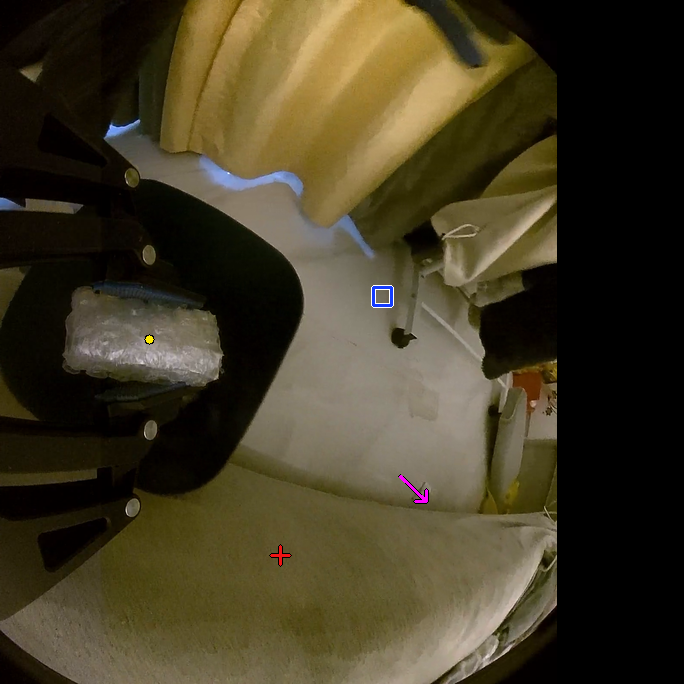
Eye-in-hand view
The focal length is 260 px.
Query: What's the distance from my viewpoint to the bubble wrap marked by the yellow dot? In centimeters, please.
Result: 8.9 cm.
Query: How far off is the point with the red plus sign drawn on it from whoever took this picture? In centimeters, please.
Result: 14.0 cm.
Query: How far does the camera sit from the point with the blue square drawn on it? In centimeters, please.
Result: 61.3 cm.
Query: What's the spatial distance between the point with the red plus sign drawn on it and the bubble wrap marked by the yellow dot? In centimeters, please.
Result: 16.9 cm.
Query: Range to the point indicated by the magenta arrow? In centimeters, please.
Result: 56.4 cm.
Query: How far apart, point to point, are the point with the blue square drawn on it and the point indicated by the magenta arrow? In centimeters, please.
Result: 61.8 cm.
